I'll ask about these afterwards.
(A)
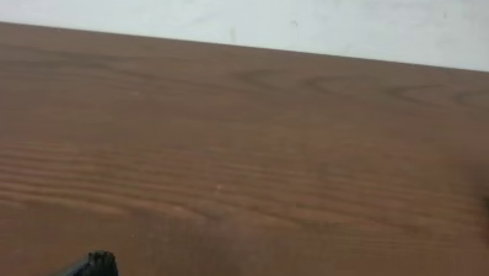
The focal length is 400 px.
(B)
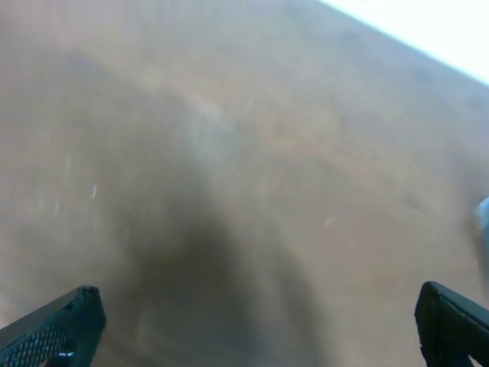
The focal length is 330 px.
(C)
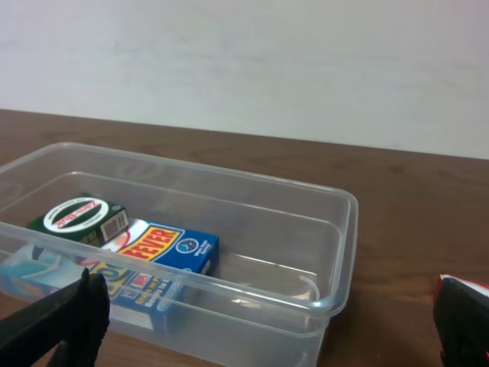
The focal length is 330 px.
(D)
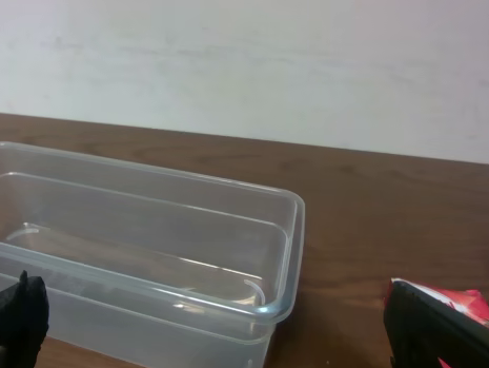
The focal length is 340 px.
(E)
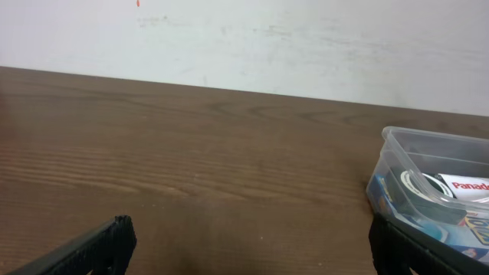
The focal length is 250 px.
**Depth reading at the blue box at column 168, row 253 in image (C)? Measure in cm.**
Roughly 30.9 cm

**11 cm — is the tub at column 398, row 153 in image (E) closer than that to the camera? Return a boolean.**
False

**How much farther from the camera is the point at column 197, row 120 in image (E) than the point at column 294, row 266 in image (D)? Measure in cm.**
24.4 cm

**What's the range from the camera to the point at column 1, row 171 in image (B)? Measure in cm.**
Roughly 19.0 cm

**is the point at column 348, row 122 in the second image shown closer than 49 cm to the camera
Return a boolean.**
True

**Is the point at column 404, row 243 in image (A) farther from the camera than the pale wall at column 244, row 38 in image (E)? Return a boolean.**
False

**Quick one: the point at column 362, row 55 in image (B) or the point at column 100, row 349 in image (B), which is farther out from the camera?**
The point at column 362, row 55 in image (B)

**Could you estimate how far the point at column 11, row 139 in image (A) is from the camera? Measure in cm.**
Roughly 39.7 cm

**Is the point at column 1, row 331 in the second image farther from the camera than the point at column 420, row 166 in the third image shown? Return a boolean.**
False

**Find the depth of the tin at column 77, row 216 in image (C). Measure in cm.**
Roughly 32.5 cm

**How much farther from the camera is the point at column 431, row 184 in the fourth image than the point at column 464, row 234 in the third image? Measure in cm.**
15.2 cm

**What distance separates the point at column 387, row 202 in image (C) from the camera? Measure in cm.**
Roughly 43.8 cm

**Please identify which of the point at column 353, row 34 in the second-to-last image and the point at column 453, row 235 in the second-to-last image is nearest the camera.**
The point at column 453, row 235 in the second-to-last image

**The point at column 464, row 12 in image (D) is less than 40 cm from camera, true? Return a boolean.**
False

